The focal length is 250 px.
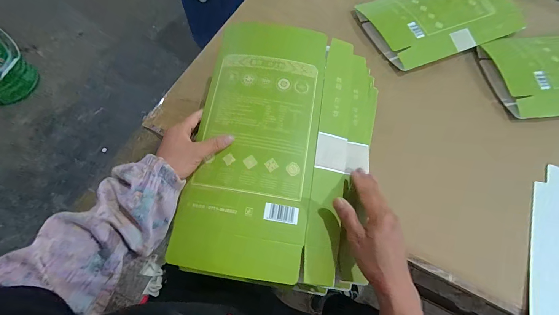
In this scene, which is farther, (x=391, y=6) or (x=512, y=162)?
(x=391, y=6)

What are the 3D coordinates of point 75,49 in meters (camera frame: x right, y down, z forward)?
(-1.154, -0.607, 1.414)

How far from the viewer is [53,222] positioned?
0.274 m

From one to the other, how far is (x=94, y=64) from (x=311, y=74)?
1503 mm

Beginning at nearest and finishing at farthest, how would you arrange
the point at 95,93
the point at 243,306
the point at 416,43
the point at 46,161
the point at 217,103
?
the point at 217,103, the point at 243,306, the point at 416,43, the point at 46,161, the point at 95,93

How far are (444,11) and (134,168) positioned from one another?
772 mm

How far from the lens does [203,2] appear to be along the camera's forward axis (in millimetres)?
1124

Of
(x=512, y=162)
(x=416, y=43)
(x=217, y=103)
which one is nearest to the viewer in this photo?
(x=217, y=103)

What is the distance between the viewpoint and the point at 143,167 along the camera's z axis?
291 millimetres

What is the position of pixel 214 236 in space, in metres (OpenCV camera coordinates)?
(-0.084, 0.102, 0.323)

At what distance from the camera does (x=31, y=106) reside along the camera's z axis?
133.9 cm

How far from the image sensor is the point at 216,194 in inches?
13.24

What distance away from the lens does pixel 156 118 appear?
19.10 inches

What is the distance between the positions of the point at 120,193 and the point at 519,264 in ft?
2.010

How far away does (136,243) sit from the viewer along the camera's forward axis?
0.952 ft

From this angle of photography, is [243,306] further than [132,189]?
Yes

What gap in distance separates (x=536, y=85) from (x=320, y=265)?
640 mm

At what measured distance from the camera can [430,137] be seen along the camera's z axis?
56.9cm

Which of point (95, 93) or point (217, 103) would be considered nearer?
point (217, 103)

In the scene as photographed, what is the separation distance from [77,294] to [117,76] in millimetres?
1449

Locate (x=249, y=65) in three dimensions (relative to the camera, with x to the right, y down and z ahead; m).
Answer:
(-0.047, -0.144, 0.394)

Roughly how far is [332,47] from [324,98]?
0.095 metres

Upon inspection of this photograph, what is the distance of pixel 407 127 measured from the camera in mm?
602
